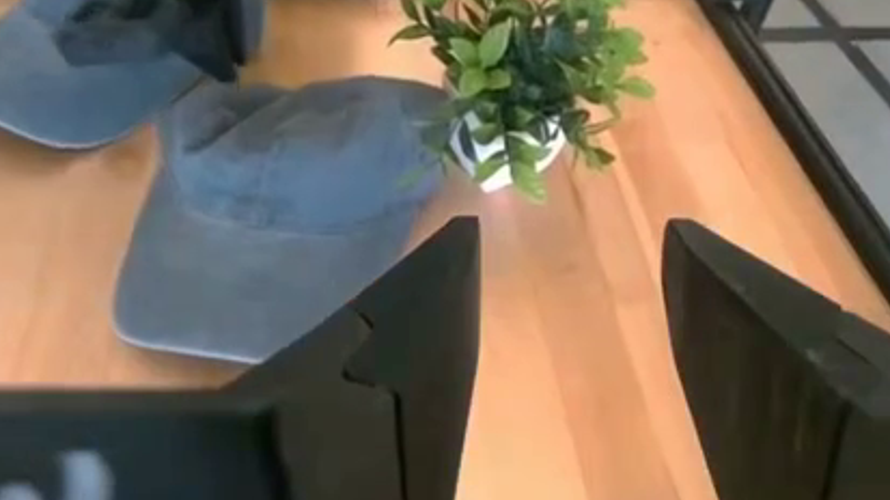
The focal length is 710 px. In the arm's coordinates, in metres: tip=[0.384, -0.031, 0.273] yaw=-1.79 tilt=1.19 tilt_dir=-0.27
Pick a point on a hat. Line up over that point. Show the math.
Hat: at (324, 149)
Spot straight below the gripper: below the picture
Gap right in the picture ≈ -0.094 m
Gap up in the picture ≈ 0.234 m
Picture right, in the arm's axes = (cos(yaw), sin(yaw)) = (cos(-1.79), sin(-1.79)) = (-0.217, -0.976)
Picture up, in the arm's axes = (-sin(yaw), cos(yaw)) = (0.976, -0.217)
Move = gap right × picture right + gap up × picture up = -0.094 × (-0.217, -0.976) + 0.234 × (0.976, -0.217) = (0.249, 0.041) m
Target = tip + move = (0.384, -0.031) + (0.249, 0.041) = (0.633, 0.010) m
Length of the move = √(0.249² + 0.041²) = 0.252 m
Lined up to begin with (within 0.02 m)? 0.252 ≥ 0.02, so no
